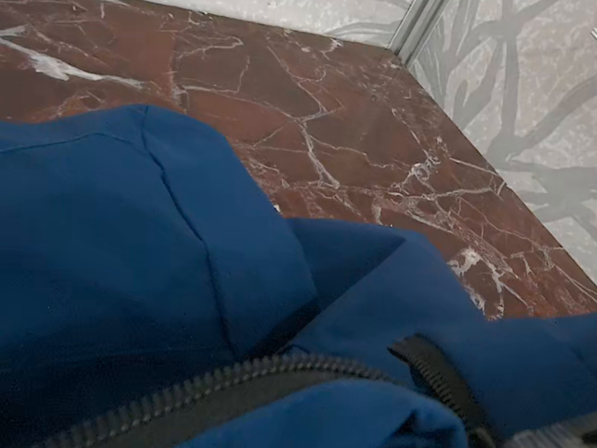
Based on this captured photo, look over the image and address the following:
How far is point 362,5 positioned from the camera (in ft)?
2.32

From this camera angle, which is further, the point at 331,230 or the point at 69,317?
the point at 331,230

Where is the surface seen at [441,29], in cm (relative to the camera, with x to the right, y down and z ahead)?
(21.1, -27.1, 74.2)

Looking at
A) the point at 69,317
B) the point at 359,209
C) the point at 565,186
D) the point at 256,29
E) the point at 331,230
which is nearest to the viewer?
the point at 69,317

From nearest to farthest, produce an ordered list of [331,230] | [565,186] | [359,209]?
[331,230]
[359,209]
[565,186]

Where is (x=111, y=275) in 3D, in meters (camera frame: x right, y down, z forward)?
(-0.064, 0.018, 0.224)

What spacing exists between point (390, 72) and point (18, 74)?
41.5 cm

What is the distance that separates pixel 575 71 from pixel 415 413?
637 mm

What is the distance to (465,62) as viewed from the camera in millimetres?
720

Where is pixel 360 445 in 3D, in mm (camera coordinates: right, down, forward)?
(11, 36, 92)

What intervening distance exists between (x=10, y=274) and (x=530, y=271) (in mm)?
435

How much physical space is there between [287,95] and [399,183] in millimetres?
132

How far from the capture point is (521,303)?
44.9 centimetres

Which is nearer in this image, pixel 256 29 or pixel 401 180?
pixel 401 180

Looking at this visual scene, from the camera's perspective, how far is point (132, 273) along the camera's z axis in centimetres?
22.8

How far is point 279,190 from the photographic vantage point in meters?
0.42

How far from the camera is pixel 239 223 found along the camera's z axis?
0.26 meters

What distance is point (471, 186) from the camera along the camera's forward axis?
0.56m

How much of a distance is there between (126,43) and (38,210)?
0.916 feet

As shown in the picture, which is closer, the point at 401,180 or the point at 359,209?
the point at 359,209

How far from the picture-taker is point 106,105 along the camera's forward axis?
16.02 inches

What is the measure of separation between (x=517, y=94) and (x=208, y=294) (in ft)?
1.87

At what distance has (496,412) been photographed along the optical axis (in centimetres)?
11.1
